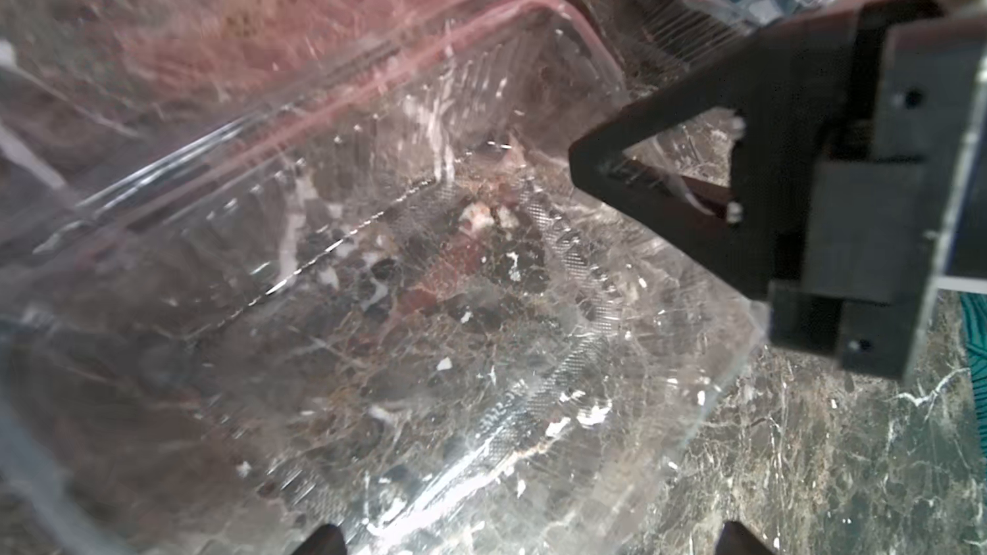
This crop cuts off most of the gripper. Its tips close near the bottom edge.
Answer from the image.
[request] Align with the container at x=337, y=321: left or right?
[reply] The container at x=337, y=321? left.
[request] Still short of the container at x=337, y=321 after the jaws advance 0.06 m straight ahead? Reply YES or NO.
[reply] YES
